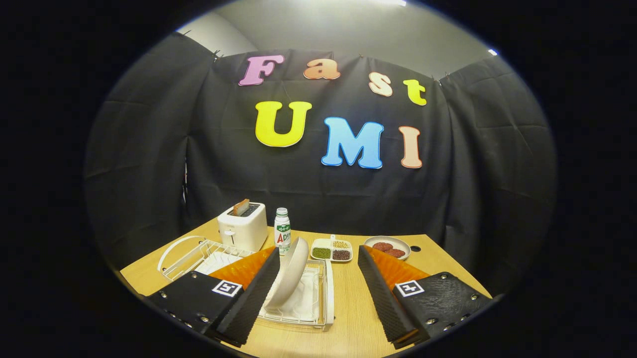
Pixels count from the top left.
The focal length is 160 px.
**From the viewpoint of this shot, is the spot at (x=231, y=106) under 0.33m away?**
no

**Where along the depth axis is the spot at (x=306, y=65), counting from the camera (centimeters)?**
79.9cm

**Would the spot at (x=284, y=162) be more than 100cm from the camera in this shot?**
no

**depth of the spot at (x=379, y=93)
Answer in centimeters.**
83.7cm

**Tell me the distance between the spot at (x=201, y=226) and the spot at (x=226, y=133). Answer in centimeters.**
62.0cm

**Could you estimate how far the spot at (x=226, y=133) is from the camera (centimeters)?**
80.8cm

